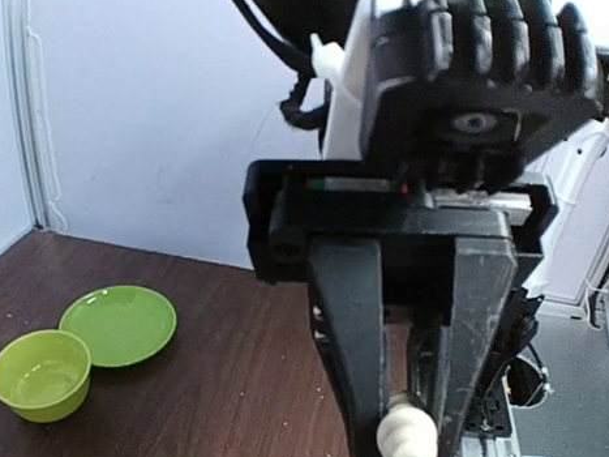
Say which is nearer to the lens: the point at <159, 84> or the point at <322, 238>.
the point at <322, 238>
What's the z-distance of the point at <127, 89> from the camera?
63.8 cm
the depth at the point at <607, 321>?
61.1 cm
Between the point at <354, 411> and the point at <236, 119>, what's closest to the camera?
the point at <354, 411>
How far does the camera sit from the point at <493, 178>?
8.4 cm
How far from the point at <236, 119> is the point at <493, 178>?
58.6 cm
